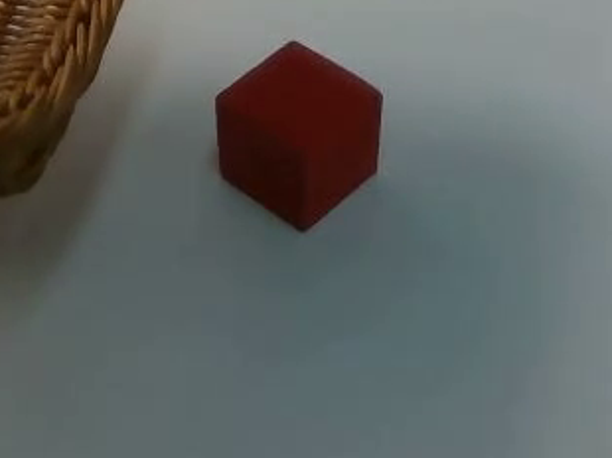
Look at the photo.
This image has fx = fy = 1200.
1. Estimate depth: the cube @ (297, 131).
The cube @ (297, 131) is at a depth of 47.9cm.
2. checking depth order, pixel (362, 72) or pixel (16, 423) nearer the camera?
Looking at pixel (362, 72) and pixel (16, 423), what sits nearer the lens is pixel (16, 423).
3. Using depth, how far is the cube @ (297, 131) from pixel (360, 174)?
From the cube @ (297, 131) to pixel (360, 174) it is 5.0cm.
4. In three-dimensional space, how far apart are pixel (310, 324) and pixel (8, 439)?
The distance of pixel (310, 324) from pixel (8, 439) is about 12.4cm.
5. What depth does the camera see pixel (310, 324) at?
The z-distance from the camera to pixel (310, 324) is 47.7cm.
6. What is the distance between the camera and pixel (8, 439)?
Pixel (8, 439) lies at roughly 44.0cm from the camera.
